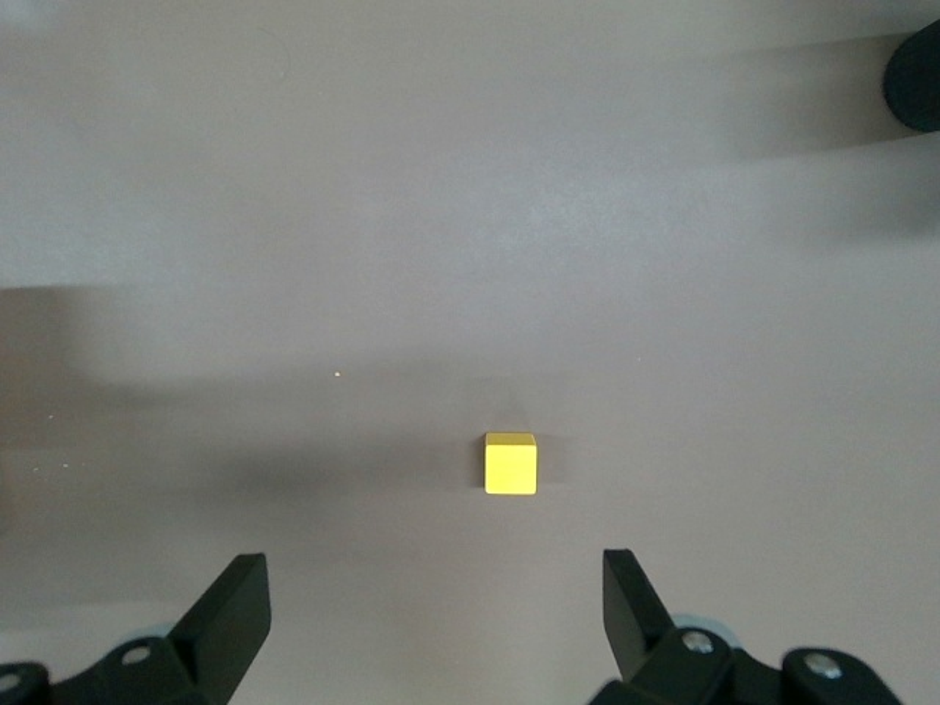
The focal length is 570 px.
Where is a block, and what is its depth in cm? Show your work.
Position in the image: (510, 464)
Edges: (483, 464), (538, 464)
Apparent span = 538 − 483 = 55 px
True span ≈ 5.1 cm
Depth = focal length × true span ÷ apparent span = 570 × 5.1 ÷ 55 = 52.9 cm
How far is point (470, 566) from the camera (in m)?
0.607
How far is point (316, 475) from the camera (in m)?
0.597
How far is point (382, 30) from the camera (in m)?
0.542
